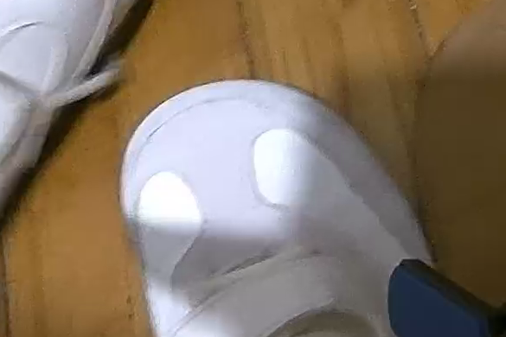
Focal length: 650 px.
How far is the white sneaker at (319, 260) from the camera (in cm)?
22.1
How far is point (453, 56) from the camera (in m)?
0.226
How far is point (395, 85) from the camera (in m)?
0.261
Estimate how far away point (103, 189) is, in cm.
29.9
